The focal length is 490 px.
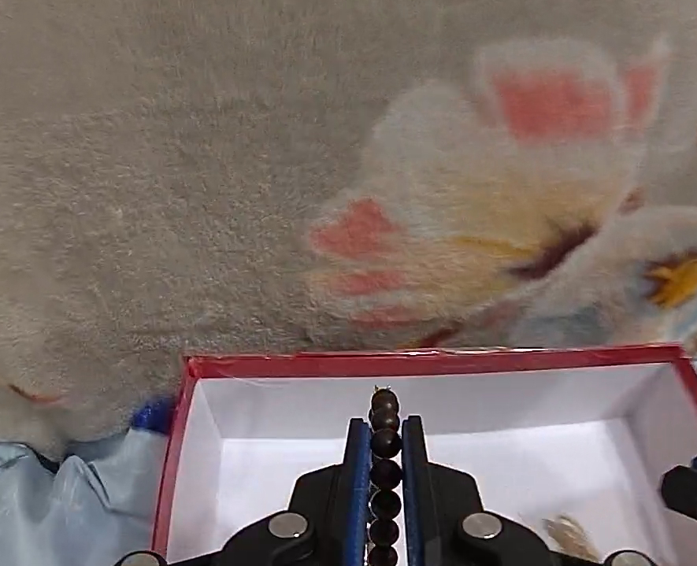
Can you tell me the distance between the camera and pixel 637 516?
0.882 ft

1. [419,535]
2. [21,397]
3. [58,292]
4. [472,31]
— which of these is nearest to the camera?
[419,535]

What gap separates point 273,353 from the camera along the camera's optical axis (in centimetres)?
29.4

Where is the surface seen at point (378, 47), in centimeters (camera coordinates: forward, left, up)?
(17.2, -1.0, 9.1)

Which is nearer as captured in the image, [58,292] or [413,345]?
[58,292]

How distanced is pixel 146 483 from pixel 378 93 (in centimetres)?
26.7

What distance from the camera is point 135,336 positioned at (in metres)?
0.262

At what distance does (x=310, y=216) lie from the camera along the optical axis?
226 mm

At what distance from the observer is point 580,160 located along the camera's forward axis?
21.6cm

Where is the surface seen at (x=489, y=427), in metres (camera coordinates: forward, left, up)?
(0.321, -0.099, -0.102)

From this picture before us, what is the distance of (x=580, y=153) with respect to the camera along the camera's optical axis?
8.40 inches

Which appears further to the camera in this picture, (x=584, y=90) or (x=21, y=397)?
(x=21, y=397)

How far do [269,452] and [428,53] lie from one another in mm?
261

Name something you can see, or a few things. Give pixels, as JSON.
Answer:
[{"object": "bead bracelet", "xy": [387, 488]}]

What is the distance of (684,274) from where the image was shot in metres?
0.281

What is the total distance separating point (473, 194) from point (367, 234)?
55 mm

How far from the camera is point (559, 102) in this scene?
193 millimetres

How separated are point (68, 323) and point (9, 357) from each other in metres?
0.055
